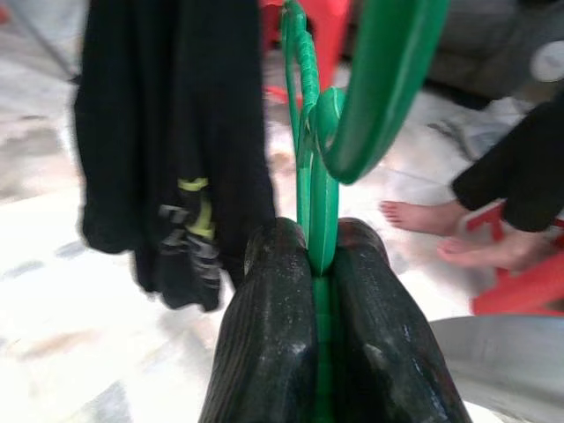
Given 40 cm, is point (466, 191) nearer the camera than that?
No

How far does point (543, 293) lie from the point of view of this shot? Use cm.
86.1 cm

Tell me the distance from the viewpoint to point (499, 356). Use cm.
31.4 cm

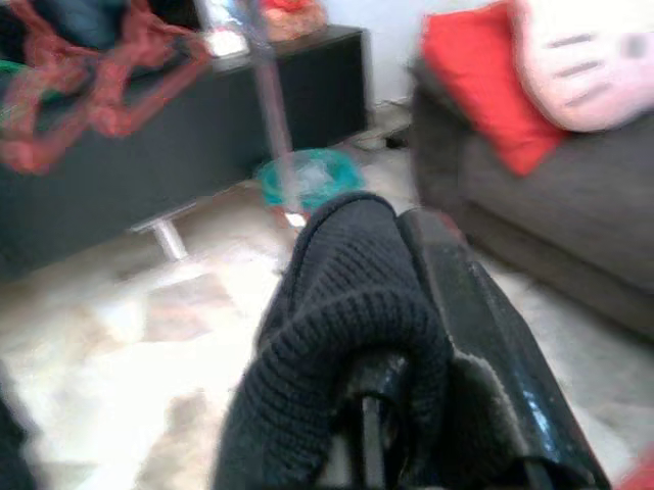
Given 60 cm, is point (550, 203) nearer the camera than that?
No

How far does point (157, 315) lie from the point of view of this shot? Use cm.
118.1 cm

Tell me the distance from the viewpoint to point (600, 351). Use cm.
92.1 cm

